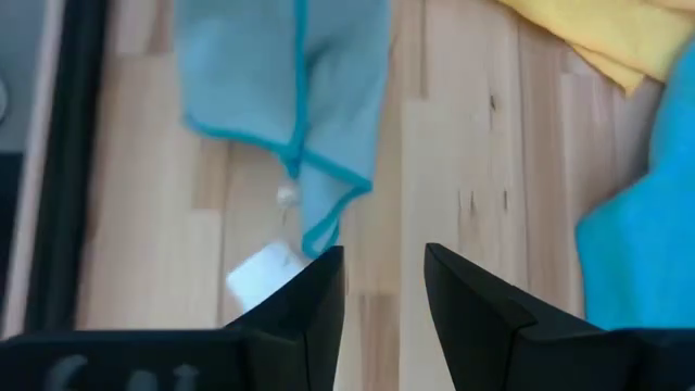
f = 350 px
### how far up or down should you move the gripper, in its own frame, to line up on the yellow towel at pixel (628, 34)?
8.5 centimetres up.

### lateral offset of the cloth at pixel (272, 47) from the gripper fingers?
5.6 centimetres left.

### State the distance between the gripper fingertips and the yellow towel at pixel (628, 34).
31.6 centimetres.

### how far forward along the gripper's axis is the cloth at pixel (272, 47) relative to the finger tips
12.5 centimetres.

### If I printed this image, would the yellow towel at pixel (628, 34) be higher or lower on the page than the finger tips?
Higher.

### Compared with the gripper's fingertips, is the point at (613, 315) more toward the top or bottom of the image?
Bottom.

